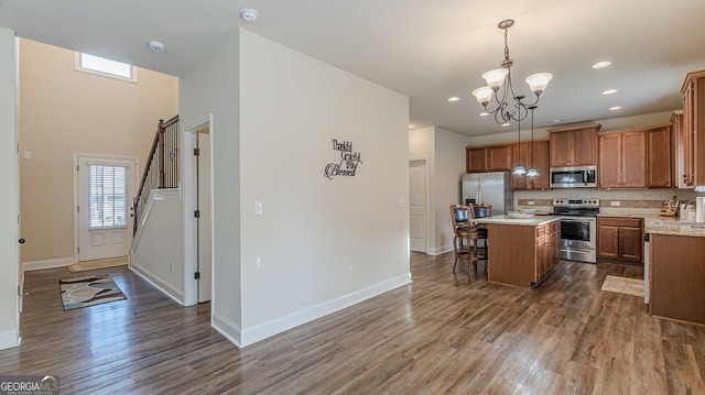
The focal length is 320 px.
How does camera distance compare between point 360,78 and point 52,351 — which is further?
point 360,78

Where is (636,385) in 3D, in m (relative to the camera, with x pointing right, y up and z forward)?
(1.96, -1.30, 2.20)

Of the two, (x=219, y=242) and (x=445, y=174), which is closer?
(x=219, y=242)

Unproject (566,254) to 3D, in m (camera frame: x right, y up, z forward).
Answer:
(4.19, -1.12, 6.22)

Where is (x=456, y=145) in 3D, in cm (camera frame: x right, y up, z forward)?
(250, 125, 765)

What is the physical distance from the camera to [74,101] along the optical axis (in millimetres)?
6172

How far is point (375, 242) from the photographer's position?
4.27 metres

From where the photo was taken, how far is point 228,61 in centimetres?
300

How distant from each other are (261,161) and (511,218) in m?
4.15

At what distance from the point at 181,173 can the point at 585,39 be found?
178 inches

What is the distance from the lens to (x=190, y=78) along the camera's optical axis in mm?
3688

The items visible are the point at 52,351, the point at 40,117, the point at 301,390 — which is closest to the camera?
the point at 301,390

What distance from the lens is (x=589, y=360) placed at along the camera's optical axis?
8.32 feet

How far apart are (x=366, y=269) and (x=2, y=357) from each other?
3.43 m

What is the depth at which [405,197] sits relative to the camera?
15.7ft

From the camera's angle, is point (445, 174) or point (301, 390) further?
point (445, 174)

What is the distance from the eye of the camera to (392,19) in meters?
2.69

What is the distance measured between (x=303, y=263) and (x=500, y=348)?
2.00 m

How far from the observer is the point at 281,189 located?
3.17 meters

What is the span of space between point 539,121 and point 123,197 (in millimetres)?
8851

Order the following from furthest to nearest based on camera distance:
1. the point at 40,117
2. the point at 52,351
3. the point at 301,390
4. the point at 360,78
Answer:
1. the point at 40,117
2. the point at 360,78
3. the point at 52,351
4. the point at 301,390

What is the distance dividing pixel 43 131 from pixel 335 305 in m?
6.42

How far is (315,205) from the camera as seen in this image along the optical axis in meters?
3.50
